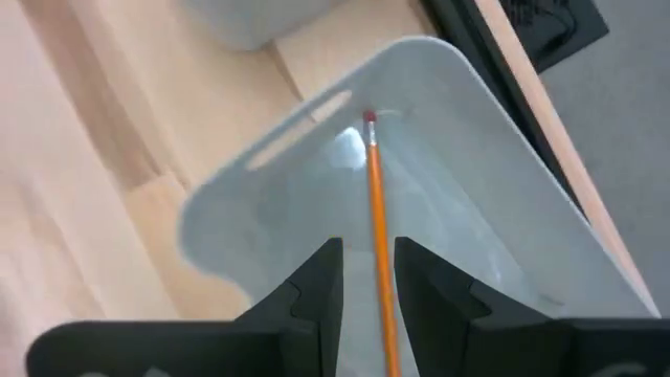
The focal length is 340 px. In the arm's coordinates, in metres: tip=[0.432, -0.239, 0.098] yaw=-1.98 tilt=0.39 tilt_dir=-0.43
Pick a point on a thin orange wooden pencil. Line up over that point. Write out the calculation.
Thin orange wooden pencil: pixel (375, 178)
Spot straight below the gripper: (352, 225)
Gap right in the picture ≈ 0.015 m
Gap up in the picture ≈ 0.029 m
Picture right, in the arm's axes = (cos(yaw), sin(yaw)) = (cos(-1.98), sin(-1.98)) = (-0.398, -0.917)
Picture up, in the arm's axes = (-sin(yaw), cos(yaw)) = (0.917, -0.398)
Move = gap right * picture right + gap up * picture up = 0.015 * (-0.398, -0.917) + 0.029 * (0.917, -0.398) = (0.021, -0.025) m
New position = tip + move = (0.432, -0.239) + (0.021, -0.025) = (0.453, -0.264) m
Distance to move = sqrt(0.021^2 + (-0.025)^2) = 0.033 m
Already lined up (within 0.02 m)? 0.033 >= 0.02, so no
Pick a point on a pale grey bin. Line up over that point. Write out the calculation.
Pale grey bin: pixel (477, 202)
Spot straight below the gripper: (352, 225)
Gap right in the picture ≈ 0.079 m
Gap up in the picture ≈ 0.015 m
Picture right, in the arm's axes = (cos(yaw), sin(yaw)) = (cos(-1.98), sin(-1.98)) = (-0.398, -0.917)
Picture up, in the arm's axes = (-sin(yaw), cos(yaw)) = (0.917, -0.398)
Move = gap right * picture right + gap up * picture up = 0.079 * (-0.398, -0.917) + 0.015 * (0.917, -0.398) = (-0.018, -0.078) m
New position = tip + move = (0.432, -0.239) + (-0.018, -0.078) = (0.414, -0.317) m
Distance to move = sqrt((-0.018)^2 + (-0.078)^2) = 0.080 m
Already lined up (within 0.02 m)? 0.080 >= 0.02, so no
